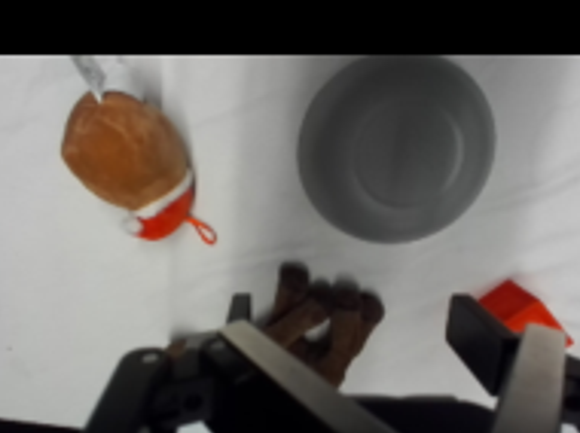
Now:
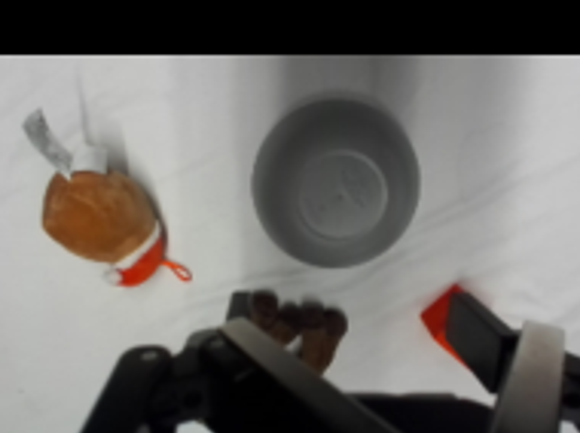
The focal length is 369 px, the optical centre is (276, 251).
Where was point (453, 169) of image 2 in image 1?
[526, 147]
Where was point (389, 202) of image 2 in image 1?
[460, 171]
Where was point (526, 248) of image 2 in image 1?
out of view
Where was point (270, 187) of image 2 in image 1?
[326, 139]
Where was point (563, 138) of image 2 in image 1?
out of view
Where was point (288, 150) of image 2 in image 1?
[354, 98]
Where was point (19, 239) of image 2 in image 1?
[29, 176]
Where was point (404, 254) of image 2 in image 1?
[457, 239]
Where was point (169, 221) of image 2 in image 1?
[199, 172]
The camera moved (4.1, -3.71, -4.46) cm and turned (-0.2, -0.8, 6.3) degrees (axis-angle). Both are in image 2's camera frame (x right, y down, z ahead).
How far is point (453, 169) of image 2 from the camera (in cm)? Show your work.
Match in image 1: (526, 147)
Lens distortion: small
With the camera's turn undone = (526, 147) rotated by (0.2, 0.8, -6.3) degrees = (521, 117)
Shift in x = 521 - 453 = 68 px
Pixels from centre = 521 - 276 = 245 px
Depth = (focal length * move right - pixels from centre * move ahead) / shift = (369 * 4.1 - 245 * (-4.46)) / 68 = (1512.9 - (-1092.7)) / 68 = 2605.6 / 68 = 38.3 cm
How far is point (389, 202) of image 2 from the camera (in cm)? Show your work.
Match in image 1: (460, 171)
Lens distortion: small
With the camera's turn undone = (460, 171) rotated by (0.2, 0.8, -6.3) degrees = (457, 149)
Shift in x = 457 - 389 = 68 px
Pixels from centre = 457 - 276 = 181 px
Depth = (focal length * move right - pixels from centre * move ahead) / shift = (369 * 4.1 - 181 * (-4.46)) / 68 = (1512.9 - (-807.26)) / 68 = 2320.16 / 68 = 34.1 cm
